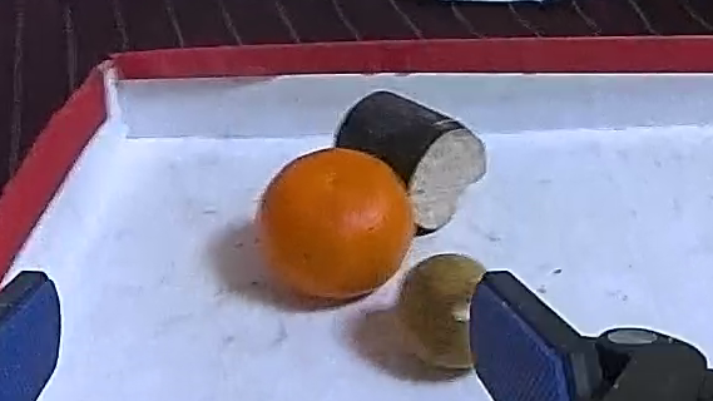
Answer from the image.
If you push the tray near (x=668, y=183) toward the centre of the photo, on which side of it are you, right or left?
right
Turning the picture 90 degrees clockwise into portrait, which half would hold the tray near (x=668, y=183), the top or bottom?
bottom
